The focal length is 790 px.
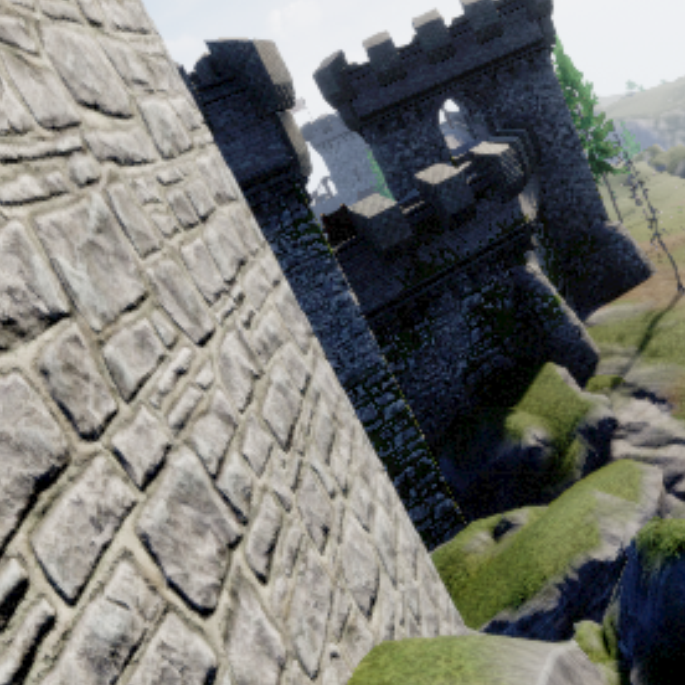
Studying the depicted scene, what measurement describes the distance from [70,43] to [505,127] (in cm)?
3584

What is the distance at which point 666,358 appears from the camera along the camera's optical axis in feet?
98.1

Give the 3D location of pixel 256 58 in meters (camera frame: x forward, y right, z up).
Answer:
(21.44, -2.03, 7.35)

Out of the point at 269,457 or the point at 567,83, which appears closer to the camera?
the point at 269,457

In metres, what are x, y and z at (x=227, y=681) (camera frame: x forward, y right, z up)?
(3.43, -0.44, -1.39)

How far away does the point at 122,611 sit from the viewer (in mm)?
3002

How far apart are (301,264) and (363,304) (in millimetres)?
6227

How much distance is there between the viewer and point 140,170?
509 cm

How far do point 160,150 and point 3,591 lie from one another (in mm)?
3665

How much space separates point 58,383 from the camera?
3273mm

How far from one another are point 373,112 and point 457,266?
12.1 m

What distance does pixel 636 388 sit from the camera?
2905cm

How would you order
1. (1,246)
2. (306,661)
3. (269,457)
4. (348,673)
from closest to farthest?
(1,246) < (306,661) < (348,673) < (269,457)

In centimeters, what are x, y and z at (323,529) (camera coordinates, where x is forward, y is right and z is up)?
(537, -9, -123)

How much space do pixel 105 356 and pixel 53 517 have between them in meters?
0.97

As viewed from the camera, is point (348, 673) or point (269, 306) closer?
point (348, 673)

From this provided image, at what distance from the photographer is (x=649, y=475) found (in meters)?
23.5

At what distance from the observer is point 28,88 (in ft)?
13.7

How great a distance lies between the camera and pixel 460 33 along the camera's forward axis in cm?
3745

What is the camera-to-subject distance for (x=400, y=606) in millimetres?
6280

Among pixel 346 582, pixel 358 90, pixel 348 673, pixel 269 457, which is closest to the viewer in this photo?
pixel 348 673

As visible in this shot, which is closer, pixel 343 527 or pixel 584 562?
pixel 343 527

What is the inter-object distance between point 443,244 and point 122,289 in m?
26.7
